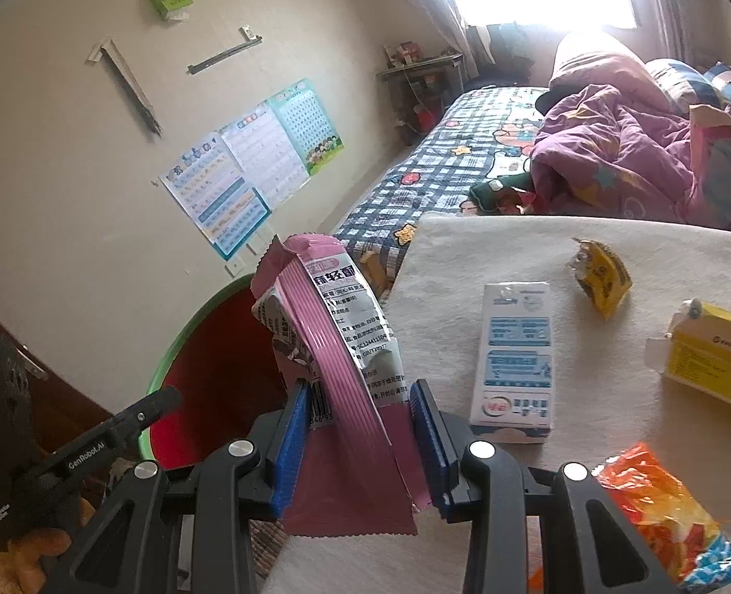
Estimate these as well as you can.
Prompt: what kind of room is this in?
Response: It's a bedroom, with a bed by the window and charts stuck on the wall.

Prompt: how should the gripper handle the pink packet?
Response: Keep a light but steady pinch on its sides, since the packaging is soft and could crumple or slip.

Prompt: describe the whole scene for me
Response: A gripper is holding a pink packet in front of a red container with a green rim. To the right, a table with a pale cover has a white and blue box, a yellow box and some crumpled wrappers on it. Behind it is a bed with a checked cartoon sheet and a bunched-up purple blanket.

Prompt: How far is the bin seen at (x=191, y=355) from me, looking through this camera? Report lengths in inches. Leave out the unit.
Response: 13.7

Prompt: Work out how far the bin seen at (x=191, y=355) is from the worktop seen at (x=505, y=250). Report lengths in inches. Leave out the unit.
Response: 14.7

